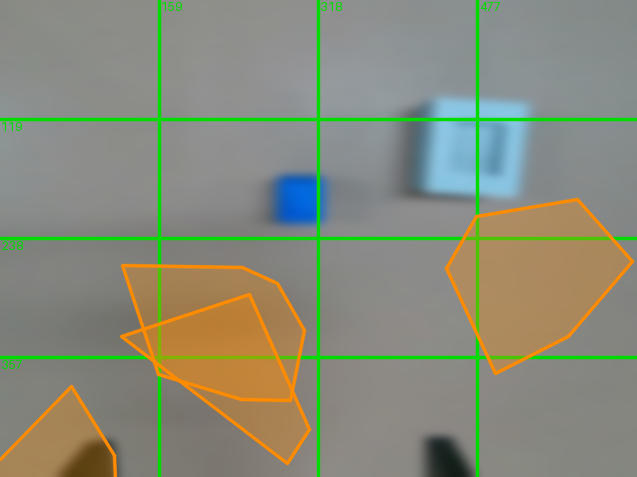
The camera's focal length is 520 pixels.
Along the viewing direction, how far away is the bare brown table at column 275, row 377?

24.5 in, roughly.

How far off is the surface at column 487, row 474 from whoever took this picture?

About 25.5 in.

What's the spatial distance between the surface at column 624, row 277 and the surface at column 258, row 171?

Somewhere around 17.5 in.

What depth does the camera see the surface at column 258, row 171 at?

About 23.1 in.

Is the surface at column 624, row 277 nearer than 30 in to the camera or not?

Yep.

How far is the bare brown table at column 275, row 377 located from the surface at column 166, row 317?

approx 5.9 in

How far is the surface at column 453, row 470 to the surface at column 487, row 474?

approx 24.0 in

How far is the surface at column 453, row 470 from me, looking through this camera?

It's about 4.7 in away.

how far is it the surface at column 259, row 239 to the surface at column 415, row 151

About 7.9 in apart.

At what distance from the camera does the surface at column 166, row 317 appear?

Close to 24.0 in.

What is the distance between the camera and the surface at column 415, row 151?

I'd say 22.9 in.

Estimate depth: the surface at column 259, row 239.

Roughly 23.6 in from the viewpoint.

